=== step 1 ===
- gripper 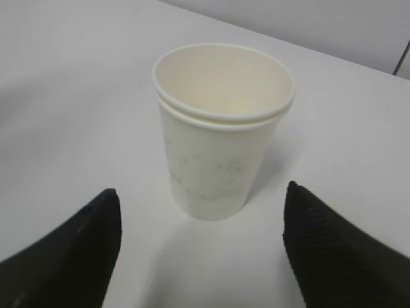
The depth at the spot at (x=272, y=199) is 0.22 meters.
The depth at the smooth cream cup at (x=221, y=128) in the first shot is 0.14 meters.
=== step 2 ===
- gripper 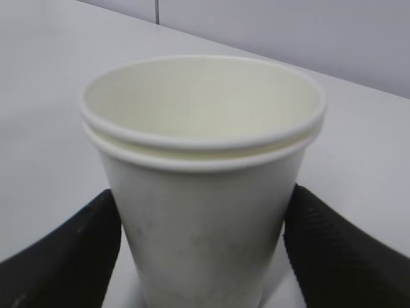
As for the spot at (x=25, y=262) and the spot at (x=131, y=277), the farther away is the spot at (x=131, y=277).
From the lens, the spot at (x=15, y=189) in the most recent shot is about 0.19 meters away.
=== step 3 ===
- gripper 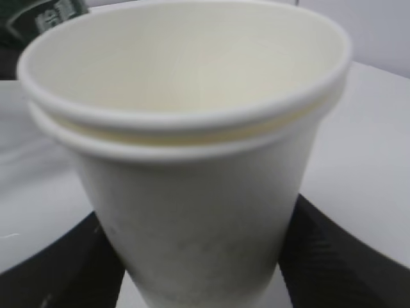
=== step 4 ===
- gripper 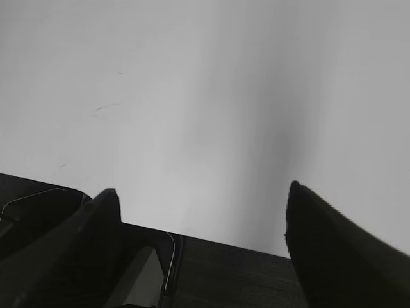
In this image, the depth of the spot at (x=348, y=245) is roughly 0.08 meters.
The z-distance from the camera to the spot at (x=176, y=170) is 0.36 meters.
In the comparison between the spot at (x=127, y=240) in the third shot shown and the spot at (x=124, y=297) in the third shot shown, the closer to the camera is the spot at (x=127, y=240) in the third shot shown.
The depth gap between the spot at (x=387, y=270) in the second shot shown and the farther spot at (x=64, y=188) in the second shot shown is 0.12 meters.
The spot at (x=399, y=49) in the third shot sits 0.35 meters from the camera.
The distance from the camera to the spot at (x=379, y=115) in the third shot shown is 0.29 meters.
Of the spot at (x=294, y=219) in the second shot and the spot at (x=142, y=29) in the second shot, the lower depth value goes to the spot at (x=294, y=219) in the second shot.
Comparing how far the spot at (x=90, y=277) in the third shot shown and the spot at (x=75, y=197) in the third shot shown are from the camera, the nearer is the spot at (x=90, y=277) in the third shot shown.
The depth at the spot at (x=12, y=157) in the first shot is 0.23 meters.
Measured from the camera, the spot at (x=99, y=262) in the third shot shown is 0.09 meters away.
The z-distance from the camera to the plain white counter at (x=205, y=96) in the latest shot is 0.37 meters.
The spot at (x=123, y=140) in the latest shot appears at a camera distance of 0.36 meters.
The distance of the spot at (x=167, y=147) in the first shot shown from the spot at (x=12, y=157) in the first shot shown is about 0.13 meters.
